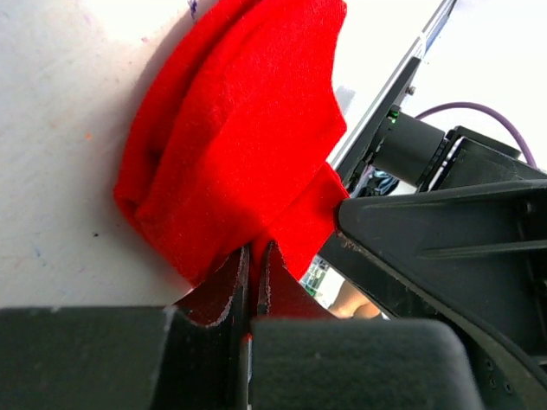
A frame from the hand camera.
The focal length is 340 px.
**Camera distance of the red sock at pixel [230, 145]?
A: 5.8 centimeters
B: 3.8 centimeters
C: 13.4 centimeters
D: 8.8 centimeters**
D: 8.8 centimeters

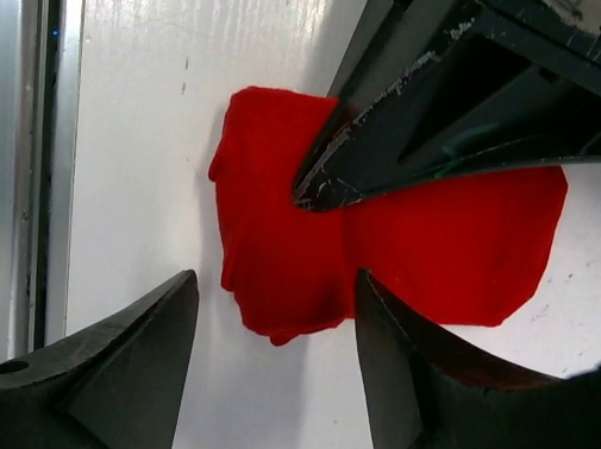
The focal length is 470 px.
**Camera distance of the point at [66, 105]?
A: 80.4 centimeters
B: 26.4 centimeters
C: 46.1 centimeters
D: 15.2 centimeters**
D: 15.2 centimeters

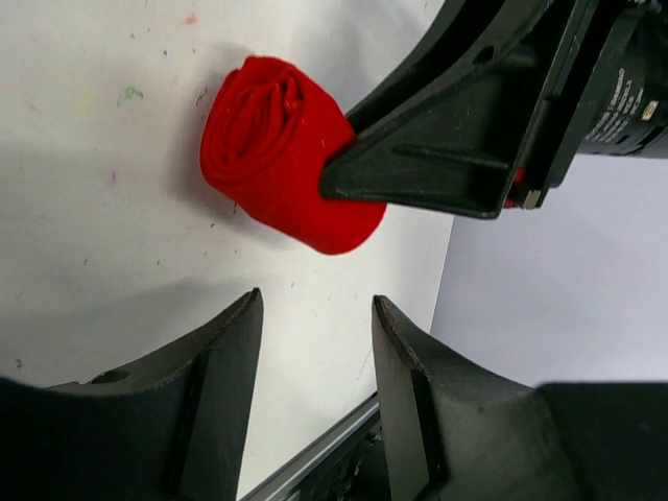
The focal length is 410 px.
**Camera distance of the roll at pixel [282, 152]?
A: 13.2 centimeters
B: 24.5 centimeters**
A: 13.2 centimeters

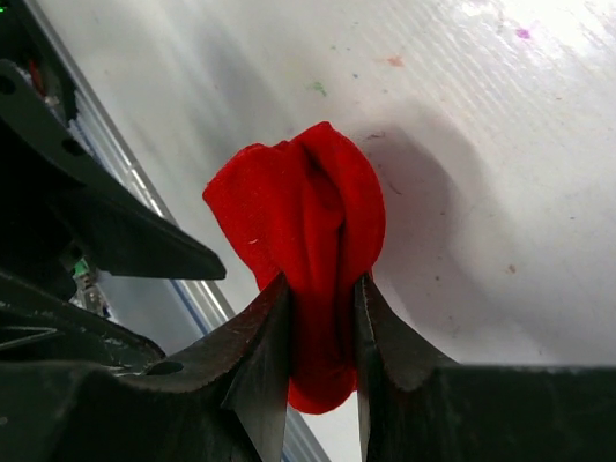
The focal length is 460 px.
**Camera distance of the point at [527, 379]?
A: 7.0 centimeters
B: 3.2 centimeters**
B: 3.2 centimeters

